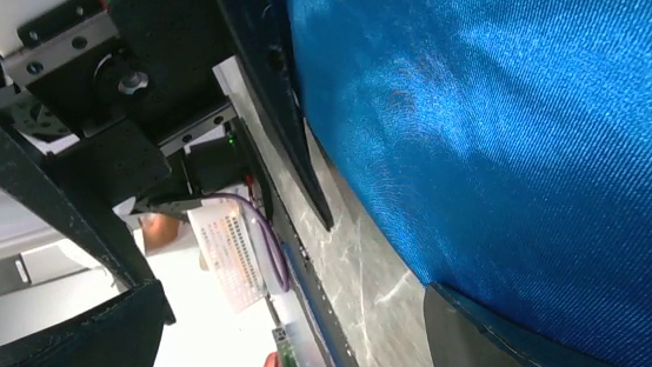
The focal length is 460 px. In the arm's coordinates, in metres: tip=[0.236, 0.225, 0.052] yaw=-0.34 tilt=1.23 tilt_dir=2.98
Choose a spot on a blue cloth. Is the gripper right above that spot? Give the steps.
Blue cloth: at (490, 97)
Spot straight below the gripper: (419, 250)
Error right in the picture: about 0.002 m
Error up in the picture: about 0.071 m
Picture right, in the arm's axes = (cos(yaw), sin(yaw)) = (cos(-0.34), sin(-0.34)) = (0.943, -0.333)
Picture up, in the arm's axes = (-sin(yaw), cos(yaw)) = (0.333, 0.943)
Move = error right * picture right + error up * picture up = 0.002 * (0.943, -0.333) + 0.071 * (0.333, 0.943) = (0.026, 0.066) m
Goal = tip + move = (0.236, 0.225) + (0.026, 0.066) = (0.262, 0.291) m
Length of the move = sqrt(0.026^2 + 0.066^2) = 0.071 m
Lined up (within 0.02 m)? 0.071 >= 0.02, so no
